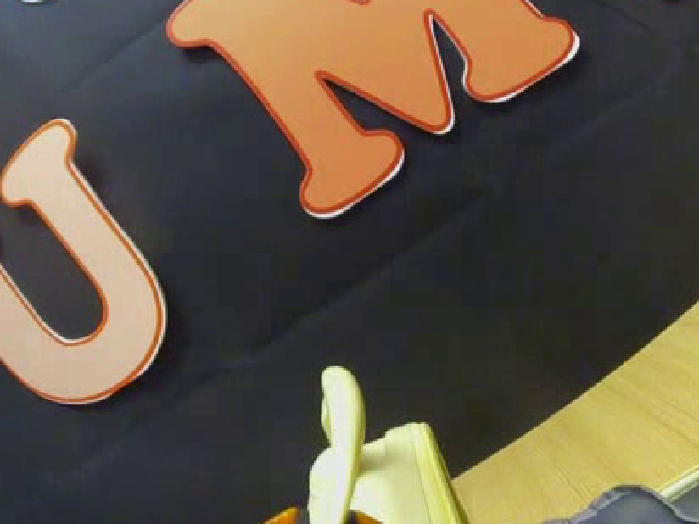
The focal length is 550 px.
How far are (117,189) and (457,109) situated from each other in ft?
1.321

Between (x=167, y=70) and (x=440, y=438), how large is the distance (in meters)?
0.618

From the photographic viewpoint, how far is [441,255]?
0.621 m

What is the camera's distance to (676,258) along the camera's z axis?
649 mm

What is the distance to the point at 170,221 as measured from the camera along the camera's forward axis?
58.5 centimetres

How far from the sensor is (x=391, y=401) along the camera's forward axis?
649 millimetres

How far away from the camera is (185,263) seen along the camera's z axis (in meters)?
0.594

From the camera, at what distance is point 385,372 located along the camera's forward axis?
64.0 cm

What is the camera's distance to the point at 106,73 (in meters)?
0.555

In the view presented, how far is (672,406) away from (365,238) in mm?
425

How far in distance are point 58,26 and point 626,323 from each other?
33.47 inches

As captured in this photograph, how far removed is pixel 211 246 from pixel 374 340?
0.738 feet

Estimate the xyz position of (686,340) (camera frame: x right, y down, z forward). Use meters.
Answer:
(0.451, 0.115, 0.620)

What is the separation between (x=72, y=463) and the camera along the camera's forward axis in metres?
0.624

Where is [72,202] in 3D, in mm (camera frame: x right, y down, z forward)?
(-323, -81, 572)

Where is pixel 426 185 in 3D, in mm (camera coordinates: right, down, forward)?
(88, -99, 607)

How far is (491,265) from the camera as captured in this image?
62.8 cm

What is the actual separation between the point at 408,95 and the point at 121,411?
555 mm
